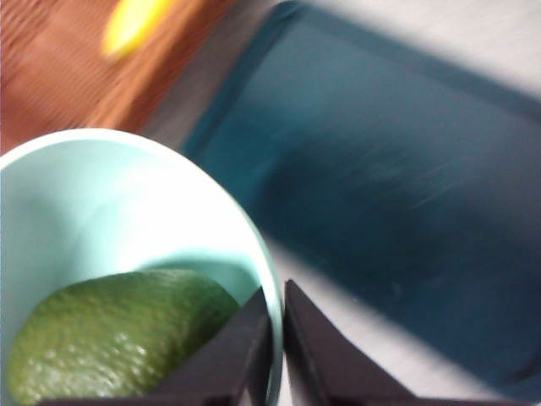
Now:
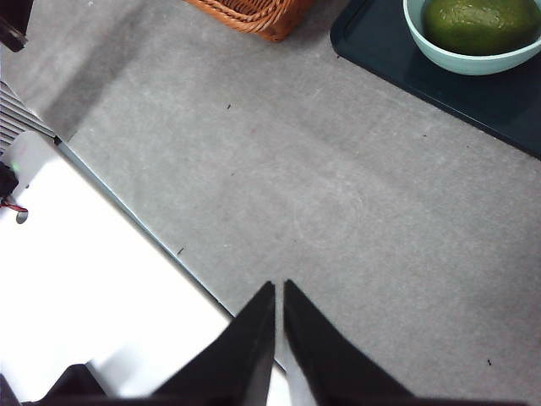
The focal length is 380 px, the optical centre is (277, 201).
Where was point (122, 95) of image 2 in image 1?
out of view
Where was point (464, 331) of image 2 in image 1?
out of view
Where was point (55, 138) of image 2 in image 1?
out of view
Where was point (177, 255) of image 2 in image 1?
out of view
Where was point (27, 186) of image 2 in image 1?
out of view
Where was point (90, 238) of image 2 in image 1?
out of view
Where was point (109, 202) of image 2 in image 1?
out of view
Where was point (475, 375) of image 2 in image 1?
out of view
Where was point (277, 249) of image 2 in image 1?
out of view
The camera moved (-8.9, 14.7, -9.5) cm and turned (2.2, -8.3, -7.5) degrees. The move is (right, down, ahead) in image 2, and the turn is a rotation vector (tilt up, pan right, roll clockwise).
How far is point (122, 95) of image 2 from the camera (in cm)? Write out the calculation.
Match in image 1: out of view, so can't triangulate
Depth: about 45.6 cm
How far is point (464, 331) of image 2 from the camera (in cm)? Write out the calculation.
Match in image 1: out of view, so can't triangulate
Depth: about 27.7 cm
